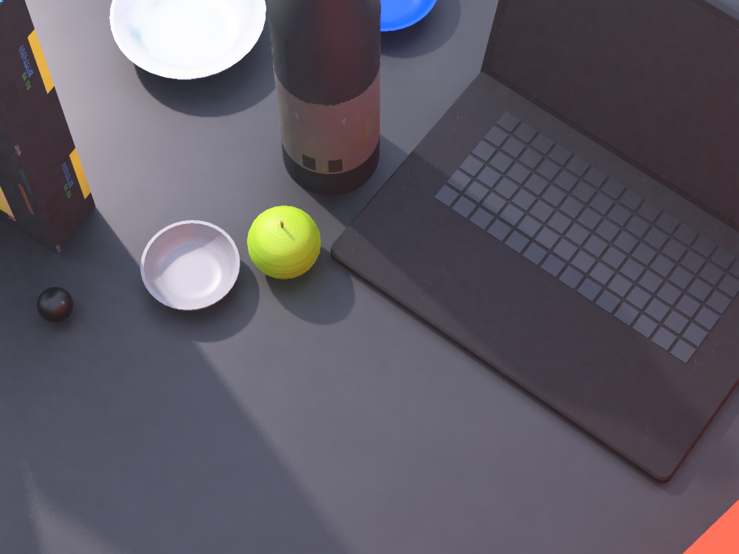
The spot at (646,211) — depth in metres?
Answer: 1.38 m
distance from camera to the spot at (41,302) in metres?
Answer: 1.33 m
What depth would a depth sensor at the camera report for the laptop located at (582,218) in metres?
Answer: 1.38 m
